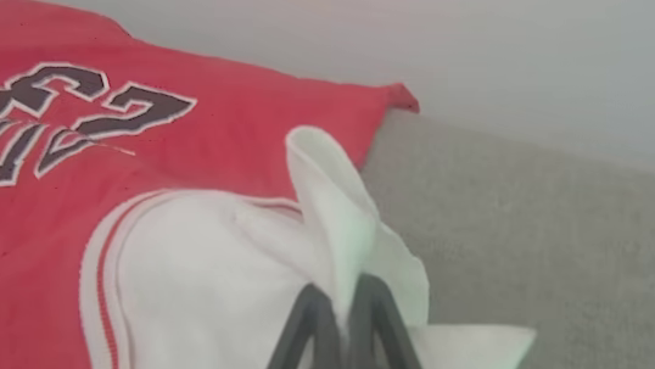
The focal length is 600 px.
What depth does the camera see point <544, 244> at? 26.3 centimetres
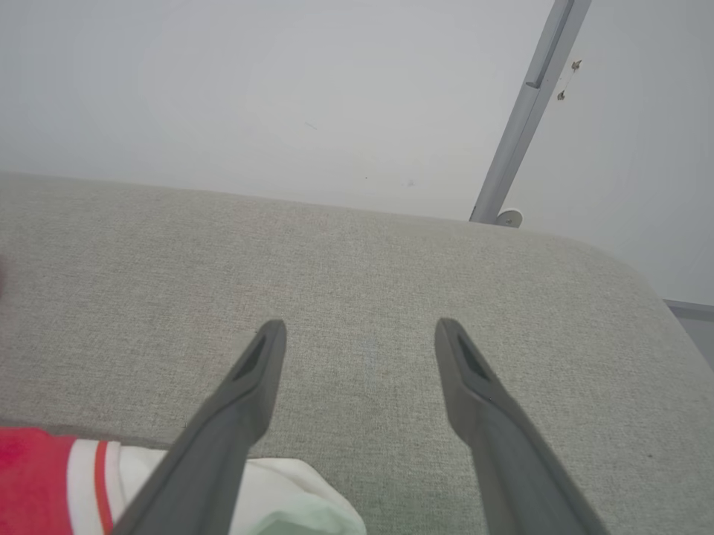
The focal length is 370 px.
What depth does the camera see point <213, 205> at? 35.1 centimetres
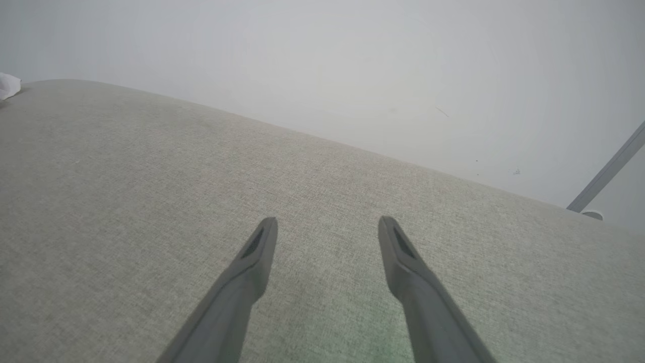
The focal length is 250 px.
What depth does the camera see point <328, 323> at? 13.1 centimetres
